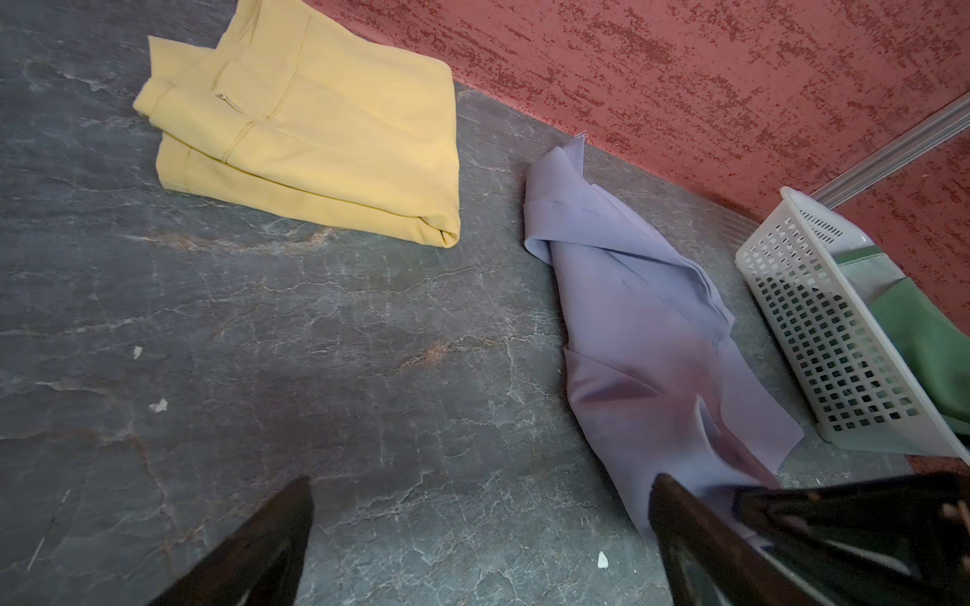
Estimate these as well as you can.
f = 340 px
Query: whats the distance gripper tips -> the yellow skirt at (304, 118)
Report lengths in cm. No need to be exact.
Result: About 27 cm.
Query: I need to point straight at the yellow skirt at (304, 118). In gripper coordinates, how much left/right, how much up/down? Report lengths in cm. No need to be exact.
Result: Left: 13 cm, up: 9 cm.
